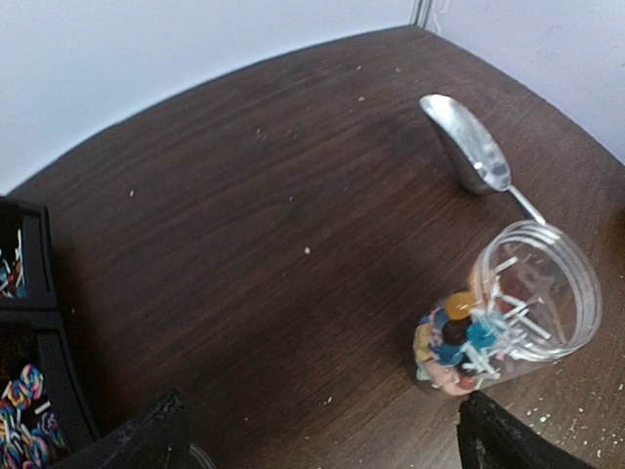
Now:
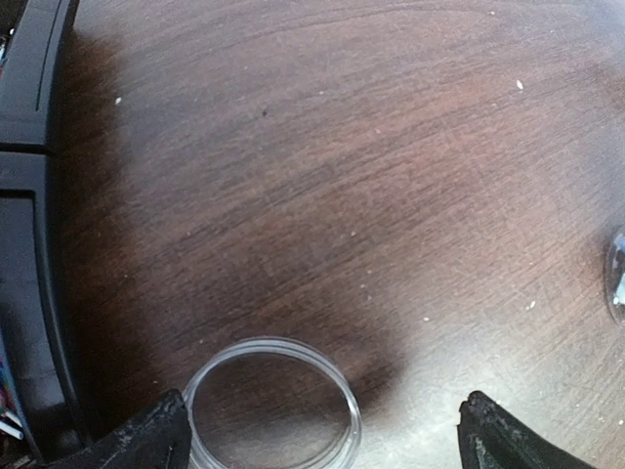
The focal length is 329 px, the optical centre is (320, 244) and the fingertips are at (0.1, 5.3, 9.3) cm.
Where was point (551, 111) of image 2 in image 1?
[335, 259]
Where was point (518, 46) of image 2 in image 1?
[309, 218]
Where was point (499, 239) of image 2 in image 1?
[291, 363]
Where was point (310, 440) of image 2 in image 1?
out of view
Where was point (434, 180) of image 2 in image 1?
[241, 336]
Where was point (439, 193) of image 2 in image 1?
[245, 344]
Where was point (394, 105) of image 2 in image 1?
[214, 296]
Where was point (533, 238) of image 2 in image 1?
[321, 356]
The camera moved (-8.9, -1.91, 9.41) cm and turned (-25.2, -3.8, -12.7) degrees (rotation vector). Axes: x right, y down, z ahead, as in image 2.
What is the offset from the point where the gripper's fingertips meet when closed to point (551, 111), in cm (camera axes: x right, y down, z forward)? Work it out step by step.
Same point in image 1: (335, 259)
Lens distortion: too large to triangulate
Depth ≈ 14.0 cm
Right of the camera ≈ 12.6 cm
Down from the camera ≈ -7.3 cm
Offset = (right, down, depth) - fingertips = (12.6, -7.3, 14.0) - (0.1, 5.3, 9.3) = (12.5, -12.6, 4.7) cm
Between the fingers? no
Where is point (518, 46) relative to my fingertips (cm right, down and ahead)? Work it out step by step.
Same point in image 1: (309, 218)
Lens distortion: too large to triangulate
Depth ≈ 14.3 cm
Right of the camera ≈ 11.4 cm
Down from the camera ≈ -11.4 cm
Offset = (right, down, depth) - fingertips = (11.4, -11.4, 14.3) - (0.1, 5.3, 9.3) = (11.3, -16.7, 5.0) cm
Between the fingers? no
